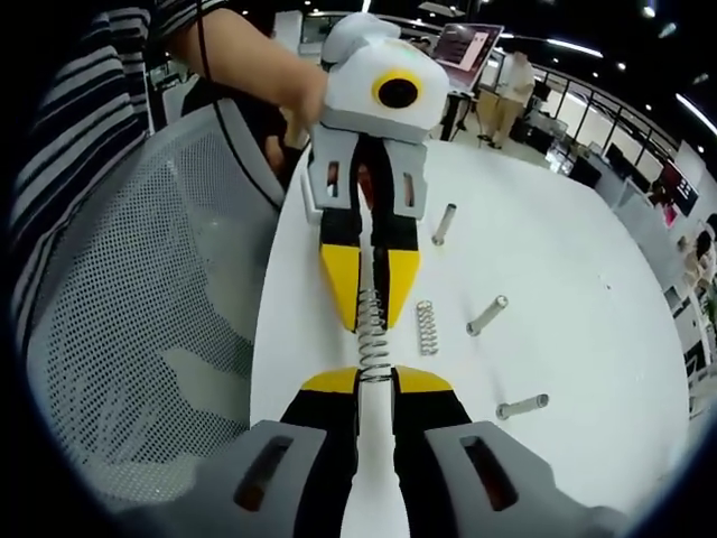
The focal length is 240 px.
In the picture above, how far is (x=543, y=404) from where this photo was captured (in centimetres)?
11.8

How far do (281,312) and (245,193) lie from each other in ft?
0.527

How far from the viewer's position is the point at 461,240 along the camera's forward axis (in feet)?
1.004

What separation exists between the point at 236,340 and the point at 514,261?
1.193 ft

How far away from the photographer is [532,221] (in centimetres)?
37.3

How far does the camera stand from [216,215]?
0.215m

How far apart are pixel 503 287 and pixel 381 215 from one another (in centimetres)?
20.2

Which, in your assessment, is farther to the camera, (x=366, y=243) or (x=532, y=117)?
(x=532, y=117)

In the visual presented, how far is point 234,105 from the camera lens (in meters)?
0.216

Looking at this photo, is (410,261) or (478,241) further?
(478,241)

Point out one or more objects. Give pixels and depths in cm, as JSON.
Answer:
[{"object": "pins", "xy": [487, 315], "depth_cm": 19.2}]

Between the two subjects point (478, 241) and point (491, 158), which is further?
point (491, 158)

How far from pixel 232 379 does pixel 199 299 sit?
8.5cm

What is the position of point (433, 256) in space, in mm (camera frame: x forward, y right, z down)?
(281, 79, -12)

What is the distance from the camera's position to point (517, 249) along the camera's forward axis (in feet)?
1.020

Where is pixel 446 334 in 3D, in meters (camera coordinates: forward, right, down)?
(0.215, 0.076, 0.066)

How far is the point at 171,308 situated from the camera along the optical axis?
15.4 cm

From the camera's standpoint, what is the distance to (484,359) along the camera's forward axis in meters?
0.200
